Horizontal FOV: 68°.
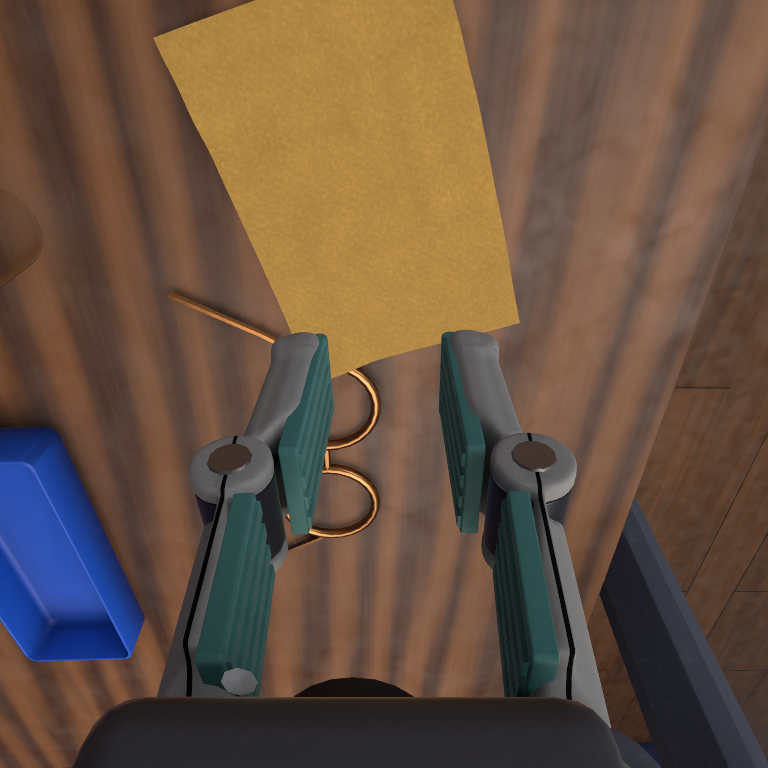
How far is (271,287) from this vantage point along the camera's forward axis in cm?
36.8

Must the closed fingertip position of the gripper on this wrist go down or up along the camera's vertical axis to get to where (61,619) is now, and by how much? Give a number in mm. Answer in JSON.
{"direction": "down", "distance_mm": 228}

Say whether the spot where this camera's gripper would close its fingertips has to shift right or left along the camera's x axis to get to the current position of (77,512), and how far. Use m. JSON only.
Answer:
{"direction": "left", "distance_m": 0.243}

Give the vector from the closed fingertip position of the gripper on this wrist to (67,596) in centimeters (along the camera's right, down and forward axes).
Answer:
(-30.3, 19.8, 41.1)

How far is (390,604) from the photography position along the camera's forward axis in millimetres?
561

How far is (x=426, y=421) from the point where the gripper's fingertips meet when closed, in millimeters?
298

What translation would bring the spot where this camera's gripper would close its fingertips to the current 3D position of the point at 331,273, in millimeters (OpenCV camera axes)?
(-33, -75, 226)

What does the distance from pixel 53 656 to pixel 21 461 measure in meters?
0.256

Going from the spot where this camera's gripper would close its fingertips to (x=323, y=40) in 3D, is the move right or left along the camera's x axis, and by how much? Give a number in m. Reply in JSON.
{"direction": "left", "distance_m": 0.031}

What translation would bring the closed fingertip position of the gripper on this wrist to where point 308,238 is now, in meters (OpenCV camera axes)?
(-0.046, -0.094, 0.213)

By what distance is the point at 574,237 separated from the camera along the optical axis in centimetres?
35.1

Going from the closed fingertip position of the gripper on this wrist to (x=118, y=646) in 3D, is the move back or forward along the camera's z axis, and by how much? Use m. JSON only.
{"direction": "forward", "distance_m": 0.411}

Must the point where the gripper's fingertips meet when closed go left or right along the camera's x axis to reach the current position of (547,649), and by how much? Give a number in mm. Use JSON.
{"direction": "right", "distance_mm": 21}

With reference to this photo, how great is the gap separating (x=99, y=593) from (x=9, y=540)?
0.324 feet

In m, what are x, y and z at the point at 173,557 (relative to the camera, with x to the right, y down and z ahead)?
(-0.191, 0.158, 0.520)

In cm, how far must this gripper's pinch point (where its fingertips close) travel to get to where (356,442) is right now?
30.1

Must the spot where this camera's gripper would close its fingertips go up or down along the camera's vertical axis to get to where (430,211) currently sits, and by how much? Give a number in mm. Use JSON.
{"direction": "up", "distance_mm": 108}

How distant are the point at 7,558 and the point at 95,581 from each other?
0.102m

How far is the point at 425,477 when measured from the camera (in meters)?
0.465

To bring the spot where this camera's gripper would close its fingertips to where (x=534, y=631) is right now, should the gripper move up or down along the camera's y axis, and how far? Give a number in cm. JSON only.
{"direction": "down", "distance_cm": 2.7}
